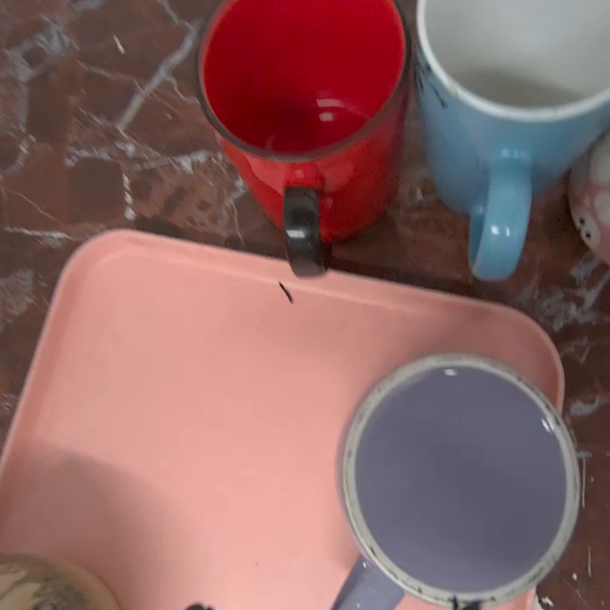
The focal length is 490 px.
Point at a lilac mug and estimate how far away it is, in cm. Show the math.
Position in the image: (462, 484)
Edge pixels: (342, 499), (575, 521)
Apparent size = sqrt((575 - 342)**2 + (521 - 499)**2) = 234 px
True size ~ 7.1 cm
Depth = focal length * true size / apparent size = 490 * 7.1 / 234 = 14.9 cm
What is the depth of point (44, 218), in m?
0.300
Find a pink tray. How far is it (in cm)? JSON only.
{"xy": [190, 401], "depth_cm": 26.2}
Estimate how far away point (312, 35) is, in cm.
23.1
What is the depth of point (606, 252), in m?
0.237
